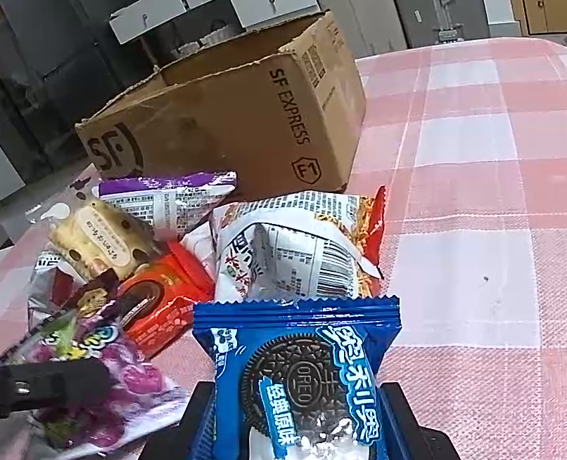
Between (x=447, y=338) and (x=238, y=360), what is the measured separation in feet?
0.40

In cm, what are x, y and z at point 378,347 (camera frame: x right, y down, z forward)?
(2.8, 3.5, 12.2)

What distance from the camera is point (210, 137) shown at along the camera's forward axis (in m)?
0.32

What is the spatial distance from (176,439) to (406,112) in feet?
1.29

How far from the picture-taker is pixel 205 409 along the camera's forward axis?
9.9 cm

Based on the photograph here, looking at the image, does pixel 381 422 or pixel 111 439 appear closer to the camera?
pixel 381 422

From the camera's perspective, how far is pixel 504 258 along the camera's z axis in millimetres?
218

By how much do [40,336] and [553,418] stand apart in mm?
264

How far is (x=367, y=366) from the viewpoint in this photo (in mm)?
109

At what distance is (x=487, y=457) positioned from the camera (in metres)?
0.14

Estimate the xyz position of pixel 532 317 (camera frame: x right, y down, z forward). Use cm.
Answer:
(12.1, 4.0, 18.2)

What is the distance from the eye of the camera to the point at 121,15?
2081mm

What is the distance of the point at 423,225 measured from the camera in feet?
0.87

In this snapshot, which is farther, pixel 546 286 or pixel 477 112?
pixel 477 112

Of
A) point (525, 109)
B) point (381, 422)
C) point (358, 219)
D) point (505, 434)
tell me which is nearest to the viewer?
point (381, 422)

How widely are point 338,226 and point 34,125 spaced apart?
11.164ft

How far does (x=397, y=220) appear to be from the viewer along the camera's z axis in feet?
0.92

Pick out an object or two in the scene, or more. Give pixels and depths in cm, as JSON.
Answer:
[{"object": "blue Oreo packet", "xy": [299, 408], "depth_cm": 10.1}, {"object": "open brown cardboard box", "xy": [236, 113], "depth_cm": 30.4}]
